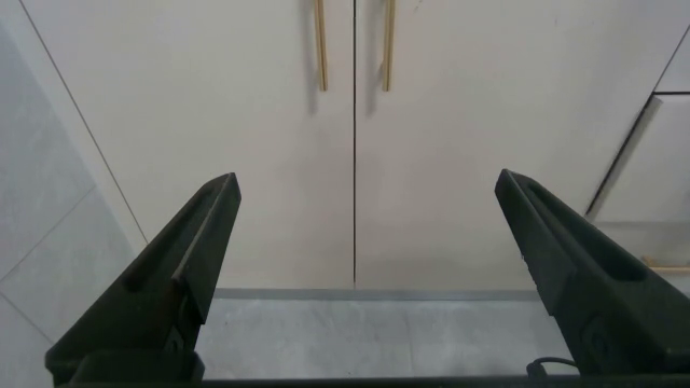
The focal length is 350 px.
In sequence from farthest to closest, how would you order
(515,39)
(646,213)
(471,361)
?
(471,361), (646,213), (515,39)

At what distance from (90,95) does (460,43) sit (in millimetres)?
512

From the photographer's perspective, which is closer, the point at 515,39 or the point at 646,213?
the point at 515,39

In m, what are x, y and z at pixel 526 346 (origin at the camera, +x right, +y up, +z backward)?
(0.393, -0.318, -0.755)

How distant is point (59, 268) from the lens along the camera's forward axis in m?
0.53

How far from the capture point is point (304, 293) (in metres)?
0.83

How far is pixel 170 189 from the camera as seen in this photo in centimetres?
59.3

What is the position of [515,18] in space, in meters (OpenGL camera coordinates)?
(0.205, 0.217, -0.419)

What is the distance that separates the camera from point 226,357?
75.2 cm

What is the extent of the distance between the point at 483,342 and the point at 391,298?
0.22m

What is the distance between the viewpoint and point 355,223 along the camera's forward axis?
25.01 inches

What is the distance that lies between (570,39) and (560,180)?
0.23 meters

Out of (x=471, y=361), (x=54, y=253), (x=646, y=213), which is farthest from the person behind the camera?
(x=471, y=361)

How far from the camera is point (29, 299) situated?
486 millimetres

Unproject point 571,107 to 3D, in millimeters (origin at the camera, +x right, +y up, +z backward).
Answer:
(317, 129, -488)

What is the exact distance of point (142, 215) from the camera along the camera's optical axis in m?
0.63

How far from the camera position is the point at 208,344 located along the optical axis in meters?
0.77

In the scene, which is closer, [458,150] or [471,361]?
[458,150]

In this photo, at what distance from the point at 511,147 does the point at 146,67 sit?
0.53m

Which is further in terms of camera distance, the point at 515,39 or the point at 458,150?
the point at 458,150

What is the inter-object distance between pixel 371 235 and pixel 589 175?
0.37 m

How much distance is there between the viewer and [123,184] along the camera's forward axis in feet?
1.94

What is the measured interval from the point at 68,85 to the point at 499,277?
80.9 centimetres
